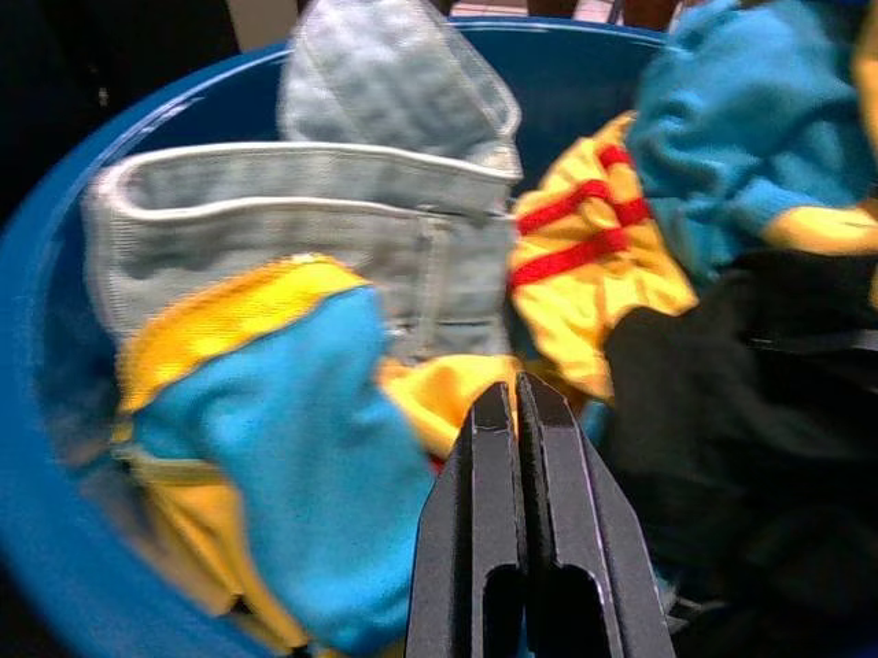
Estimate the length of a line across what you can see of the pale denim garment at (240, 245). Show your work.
True size ~ 14.0 cm
Opposite edges: (89, 238), (504, 258)
Size in pixels = sqrt((504 - 89)**2 + (258 - 238)**2) = 415 px
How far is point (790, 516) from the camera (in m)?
0.138
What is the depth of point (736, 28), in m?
0.220
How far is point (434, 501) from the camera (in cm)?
7.8
